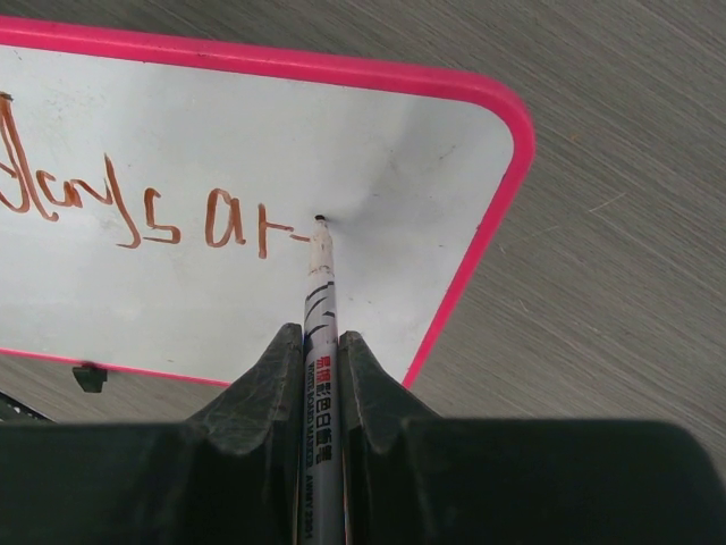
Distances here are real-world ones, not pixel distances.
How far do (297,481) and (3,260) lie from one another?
0.22 meters

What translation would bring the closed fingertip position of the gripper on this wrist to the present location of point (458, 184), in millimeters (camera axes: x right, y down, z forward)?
(43, -48, 9)

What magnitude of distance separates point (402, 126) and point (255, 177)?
5.4 cm

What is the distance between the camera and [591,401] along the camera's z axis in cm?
40.1

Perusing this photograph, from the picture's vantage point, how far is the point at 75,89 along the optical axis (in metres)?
0.14

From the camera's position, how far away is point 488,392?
0.40 metres

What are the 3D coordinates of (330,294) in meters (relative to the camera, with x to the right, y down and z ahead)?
(-0.010, 0.007, 0.149)

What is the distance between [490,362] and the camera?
39.2cm

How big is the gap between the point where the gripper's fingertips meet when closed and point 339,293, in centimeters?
7.6

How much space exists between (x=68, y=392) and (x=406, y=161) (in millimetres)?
374

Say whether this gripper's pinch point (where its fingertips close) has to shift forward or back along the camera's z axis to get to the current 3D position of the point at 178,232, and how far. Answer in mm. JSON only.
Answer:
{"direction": "forward", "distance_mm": 48}

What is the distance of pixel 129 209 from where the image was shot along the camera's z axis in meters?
0.19

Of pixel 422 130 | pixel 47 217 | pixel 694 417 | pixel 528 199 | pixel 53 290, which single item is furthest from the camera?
pixel 694 417

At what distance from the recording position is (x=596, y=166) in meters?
0.36

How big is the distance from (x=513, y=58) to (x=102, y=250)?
291 mm

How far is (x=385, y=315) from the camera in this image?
23.6 centimetres

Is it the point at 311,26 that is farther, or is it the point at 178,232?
the point at 311,26

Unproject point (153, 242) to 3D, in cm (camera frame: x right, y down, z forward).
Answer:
(-9.0, -1.3, 20.5)

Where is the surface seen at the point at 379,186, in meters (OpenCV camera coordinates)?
(0.005, -0.028, 0.163)

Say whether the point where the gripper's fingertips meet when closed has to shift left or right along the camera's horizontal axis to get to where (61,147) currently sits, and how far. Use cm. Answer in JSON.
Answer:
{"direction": "left", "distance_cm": 8.9}

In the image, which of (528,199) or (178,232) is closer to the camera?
(178,232)

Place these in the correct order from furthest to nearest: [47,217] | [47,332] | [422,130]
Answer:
[47,332]
[47,217]
[422,130]

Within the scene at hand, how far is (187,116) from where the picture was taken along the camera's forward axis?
5.64 inches

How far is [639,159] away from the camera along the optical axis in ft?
1.19

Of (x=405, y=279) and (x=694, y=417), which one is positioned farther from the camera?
(x=694, y=417)

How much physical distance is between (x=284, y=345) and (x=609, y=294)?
0.33m

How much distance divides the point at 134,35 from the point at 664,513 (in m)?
0.14
